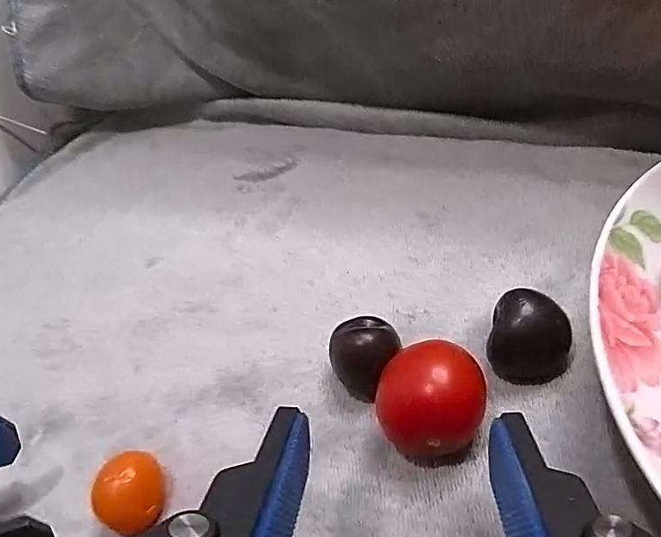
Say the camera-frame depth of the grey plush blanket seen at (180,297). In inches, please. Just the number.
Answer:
9.0
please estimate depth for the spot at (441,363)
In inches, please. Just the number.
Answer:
5.5
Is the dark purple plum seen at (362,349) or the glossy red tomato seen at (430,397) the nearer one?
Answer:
glossy red tomato
